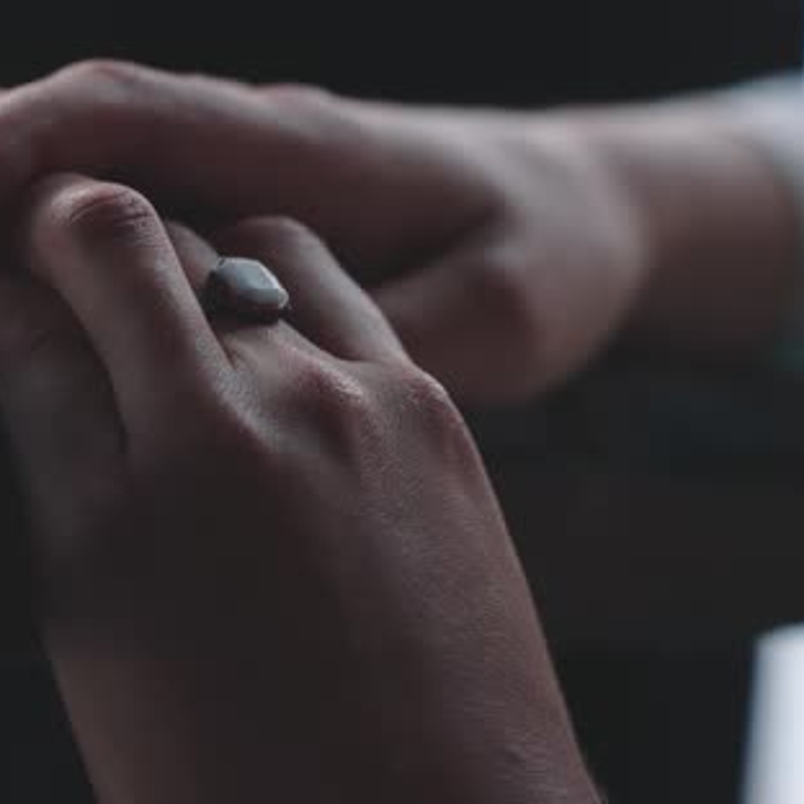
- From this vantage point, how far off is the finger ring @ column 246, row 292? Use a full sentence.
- In this image, the depth of the finger ring @ column 246, row 292 is roughly 392 millimetres.
